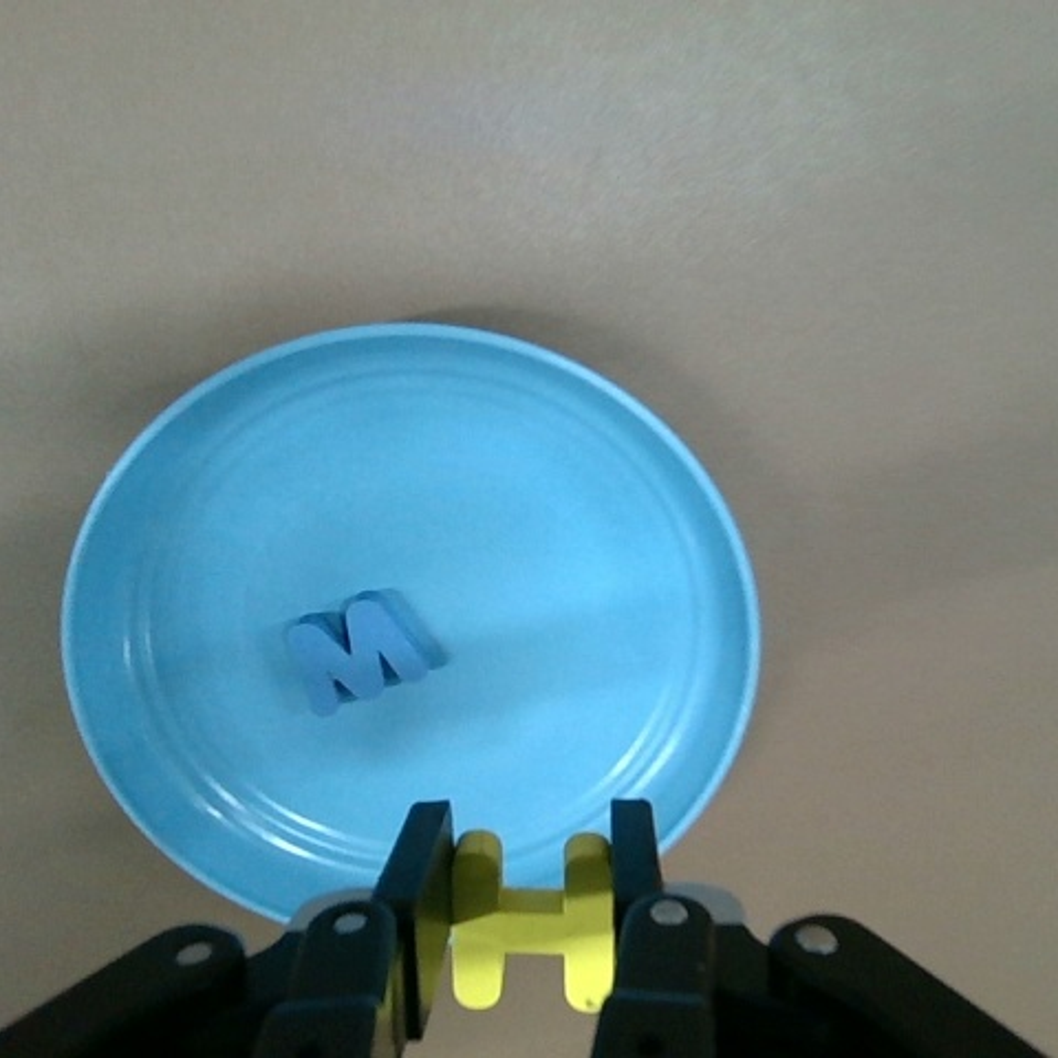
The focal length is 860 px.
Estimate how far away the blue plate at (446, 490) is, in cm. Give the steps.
Actual size ≈ 19.3 cm
Edge pixels: (65, 654), (750, 570)
Size in pixels = √((750 - 65)² + (654 - 570)²) = 690 px
Depth = focal length × actual size / size in pixels = 860 × 19.3 / 690 = 24.1 cm
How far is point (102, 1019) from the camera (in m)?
0.095
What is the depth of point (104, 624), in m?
0.239
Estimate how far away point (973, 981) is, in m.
0.341
